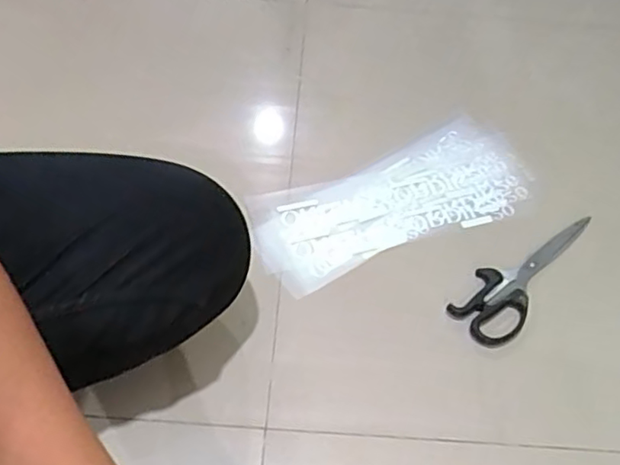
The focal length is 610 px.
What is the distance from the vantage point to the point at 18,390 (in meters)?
0.321

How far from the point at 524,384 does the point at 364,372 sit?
140mm

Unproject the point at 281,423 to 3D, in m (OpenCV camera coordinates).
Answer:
(-0.023, 0.159, 0.509)

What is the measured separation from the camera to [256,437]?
1.657ft

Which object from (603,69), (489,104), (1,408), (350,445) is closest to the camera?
(1,408)

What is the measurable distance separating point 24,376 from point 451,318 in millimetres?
371

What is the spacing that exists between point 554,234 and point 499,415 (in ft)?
0.673

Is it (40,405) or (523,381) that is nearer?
(40,405)

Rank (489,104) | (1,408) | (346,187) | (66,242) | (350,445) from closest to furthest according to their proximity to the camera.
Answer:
(1,408)
(66,242)
(350,445)
(346,187)
(489,104)

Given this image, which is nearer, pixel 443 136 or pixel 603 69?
pixel 443 136

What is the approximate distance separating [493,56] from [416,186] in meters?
0.495

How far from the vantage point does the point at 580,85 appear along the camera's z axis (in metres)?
1.031

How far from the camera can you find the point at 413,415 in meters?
0.516

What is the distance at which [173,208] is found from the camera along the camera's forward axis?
45.6cm

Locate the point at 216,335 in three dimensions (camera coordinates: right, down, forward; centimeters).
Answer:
(-8.3, 9.2, 54.5)

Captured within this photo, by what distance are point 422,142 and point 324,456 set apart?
0.378m

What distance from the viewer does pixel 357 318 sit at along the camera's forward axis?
1.868 ft

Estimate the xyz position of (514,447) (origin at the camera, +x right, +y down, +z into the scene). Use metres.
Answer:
(0.170, 0.179, 0.508)

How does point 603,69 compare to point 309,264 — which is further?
point 603,69

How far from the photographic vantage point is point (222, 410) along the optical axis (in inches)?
20.24

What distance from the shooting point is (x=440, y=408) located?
0.521 m

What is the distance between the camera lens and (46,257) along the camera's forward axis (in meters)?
0.392

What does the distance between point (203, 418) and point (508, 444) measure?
0.254 meters
